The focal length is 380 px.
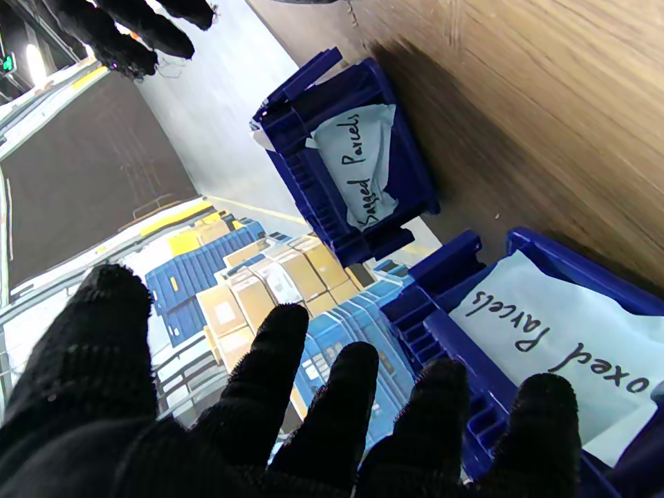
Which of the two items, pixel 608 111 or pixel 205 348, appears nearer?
pixel 608 111

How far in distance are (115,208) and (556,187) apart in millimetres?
765

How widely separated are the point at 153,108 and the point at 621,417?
0.983 m

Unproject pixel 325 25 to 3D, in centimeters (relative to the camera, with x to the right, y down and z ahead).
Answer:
(-0.9, -29.4, 50.1)

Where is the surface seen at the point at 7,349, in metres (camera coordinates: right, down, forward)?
(-0.552, 0.171, 0.609)

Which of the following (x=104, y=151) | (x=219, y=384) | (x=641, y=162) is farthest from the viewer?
(x=104, y=151)

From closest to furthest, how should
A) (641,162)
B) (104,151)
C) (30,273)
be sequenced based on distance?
(641,162) < (30,273) < (104,151)

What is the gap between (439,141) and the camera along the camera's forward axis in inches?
15.13

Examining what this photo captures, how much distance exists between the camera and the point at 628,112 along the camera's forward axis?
19.3 centimetres

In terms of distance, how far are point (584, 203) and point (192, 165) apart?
716 mm

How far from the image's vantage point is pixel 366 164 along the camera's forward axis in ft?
1.383

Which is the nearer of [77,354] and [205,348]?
[77,354]

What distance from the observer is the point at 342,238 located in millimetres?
433

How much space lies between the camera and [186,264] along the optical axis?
2.160 feet

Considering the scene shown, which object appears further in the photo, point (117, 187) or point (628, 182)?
point (117, 187)

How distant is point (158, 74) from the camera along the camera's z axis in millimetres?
917

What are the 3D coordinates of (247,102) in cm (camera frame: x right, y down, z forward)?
(-19.2, -33.1, 84.9)

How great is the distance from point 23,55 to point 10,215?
161.59 inches

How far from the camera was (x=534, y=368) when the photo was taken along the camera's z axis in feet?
0.793

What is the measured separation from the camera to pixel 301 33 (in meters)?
0.625

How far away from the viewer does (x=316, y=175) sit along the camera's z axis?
16.23 inches

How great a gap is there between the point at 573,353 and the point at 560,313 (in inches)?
1.13

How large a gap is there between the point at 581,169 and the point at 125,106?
971 millimetres
